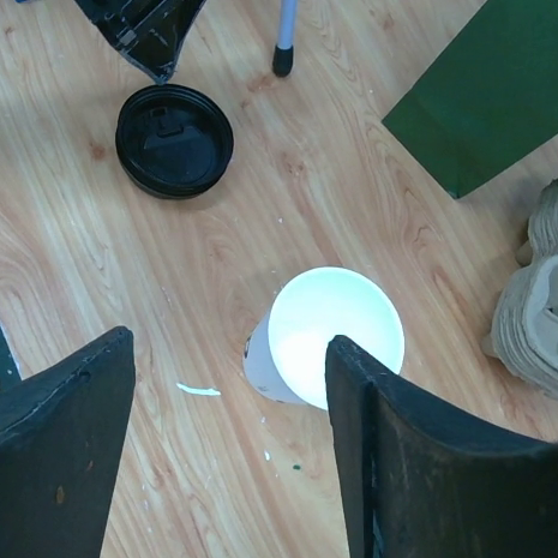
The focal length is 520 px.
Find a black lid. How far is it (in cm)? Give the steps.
Position in the image: (174, 133)
Opposite edges: (117, 134), (232, 150)
Apparent size = √((232 - 117)² + (150 - 134)²) = 116 px
Actual size ≈ 9.2 cm
Distance from the camera = focal length · actual size / apparent size = 520 · 9.2 / 116 = 41.2 cm
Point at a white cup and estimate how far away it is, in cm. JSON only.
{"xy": [330, 304], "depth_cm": 31.6}
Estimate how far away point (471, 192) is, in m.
0.520
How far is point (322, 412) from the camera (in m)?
0.411
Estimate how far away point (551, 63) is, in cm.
36.4
